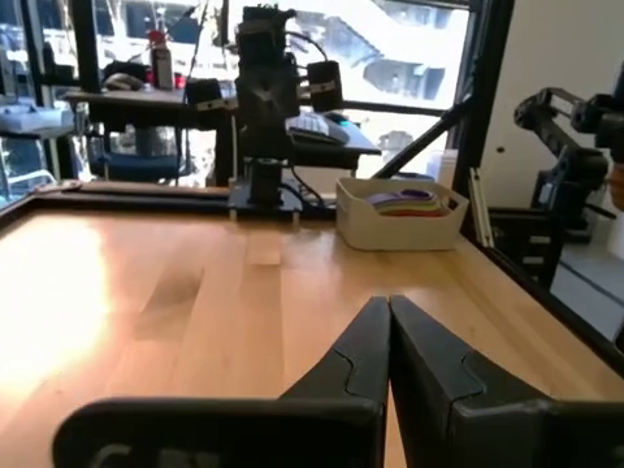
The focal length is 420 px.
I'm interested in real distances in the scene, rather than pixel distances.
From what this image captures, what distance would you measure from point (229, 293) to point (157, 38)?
1150mm

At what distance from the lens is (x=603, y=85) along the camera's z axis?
9.024 feet

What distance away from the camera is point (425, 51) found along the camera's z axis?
3285 millimetres

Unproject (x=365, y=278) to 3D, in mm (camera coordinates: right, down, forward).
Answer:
(72, 59, 551)

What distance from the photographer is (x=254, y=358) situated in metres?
0.385

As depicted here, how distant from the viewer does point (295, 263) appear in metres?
0.581

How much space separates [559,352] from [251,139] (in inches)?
20.81

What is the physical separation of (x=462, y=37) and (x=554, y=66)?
2.662 feet

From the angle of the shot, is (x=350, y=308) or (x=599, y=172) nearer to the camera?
(x=350, y=308)

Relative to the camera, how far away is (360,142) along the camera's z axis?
3.897ft

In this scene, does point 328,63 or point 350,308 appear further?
point 328,63

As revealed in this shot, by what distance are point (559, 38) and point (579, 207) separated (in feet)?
8.261

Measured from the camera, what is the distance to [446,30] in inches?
127.56

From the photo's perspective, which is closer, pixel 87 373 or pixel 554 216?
pixel 87 373

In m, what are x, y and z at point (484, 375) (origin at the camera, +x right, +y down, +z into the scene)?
(0.027, 0.022, 0.063)

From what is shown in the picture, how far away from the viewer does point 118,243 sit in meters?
0.604

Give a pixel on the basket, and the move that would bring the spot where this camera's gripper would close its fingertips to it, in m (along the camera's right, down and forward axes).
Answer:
(397, 215), offset (0.115, -0.050, 0.543)

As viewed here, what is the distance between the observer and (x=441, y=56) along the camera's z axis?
3.298m
